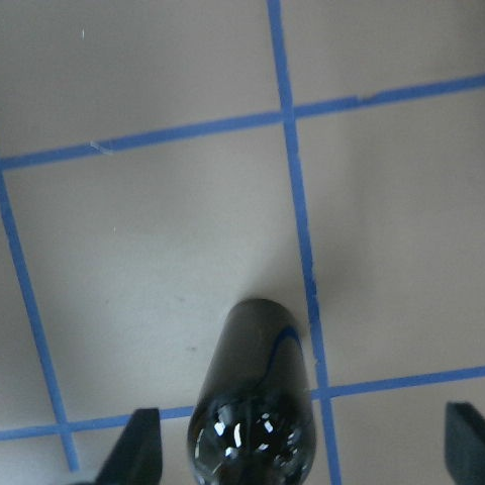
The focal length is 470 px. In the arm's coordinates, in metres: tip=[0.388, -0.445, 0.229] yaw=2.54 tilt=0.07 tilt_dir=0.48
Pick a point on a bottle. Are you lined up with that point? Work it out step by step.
Bottle: pixel (250, 437)
Spot straight below the gripper: (289, 268)
Gap right in the picture: about -0.023 m
Gap up in the picture: about -0.053 m
Picture right, in the arm's axes = (cos(yaw), sin(yaw)) = (cos(2.54), sin(2.54)) = (-0.824, 0.566)
Picture up, in the arm's axes = (-sin(yaw), cos(yaw)) = (-0.566, -0.824)
Move = gap right * picture right + gap up * picture up = -0.023 * (-0.824, 0.566) + (-0.053) * (-0.566, -0.824) = (0.049, 0.031) m
Goal = tip + move = (0.388, -0.445) + (0.049, 0.031) = (0.437, -0.414) m
Distance to move = sqrt(0.049^2 + 0.031^2) = 0.058 m
Lined up (within 0.02 m)? 0.058 >= 0.02, so no
